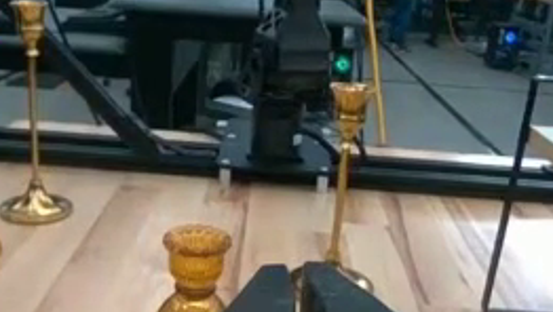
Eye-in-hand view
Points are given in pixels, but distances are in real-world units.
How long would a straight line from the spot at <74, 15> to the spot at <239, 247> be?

I'd say 931 millimetres.

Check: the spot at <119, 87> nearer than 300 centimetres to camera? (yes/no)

Yes

